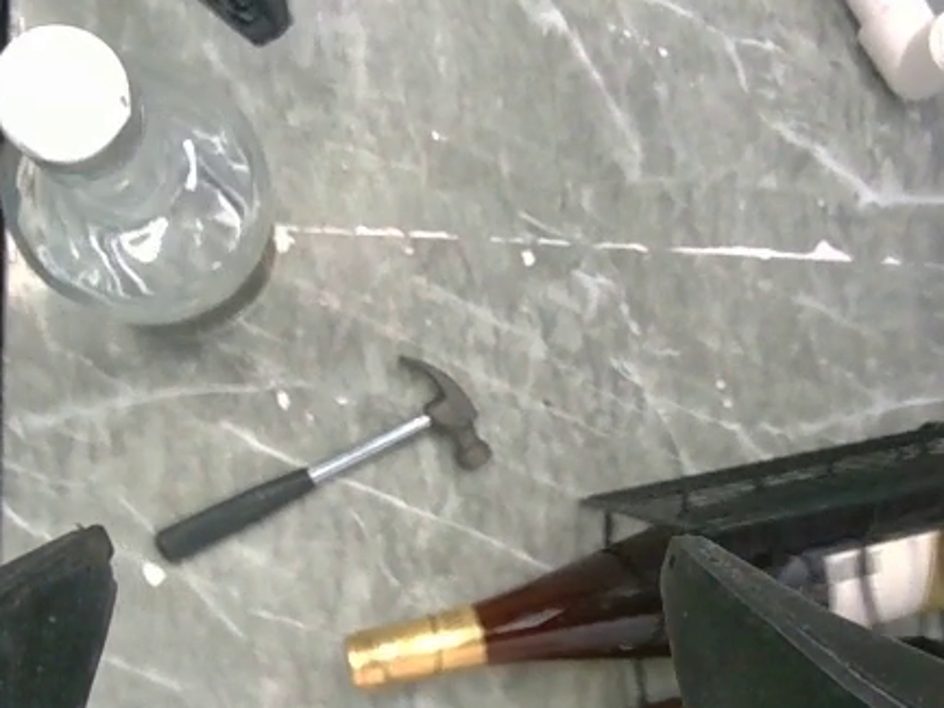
If the robot collected items in top-down order as shown in the photo, which of the wine bottle seen at [912, 554] or the small hammer seen at [450, 412] would be collected later?
A) the small hammer B) the wine bottle
Answer: B)
Taking x to grow rightward, would the offset dx = x_centre - x_object for the wine bottle seen at [912, 554] be positive or negative?
A) positive B) negative
Answer: B)
Measuring sideways from the wine bottle seen at [912, 554], which edge of the frame, left or right, could a ruler reach in the shortest distance?
A) left B) right
Answer: B)
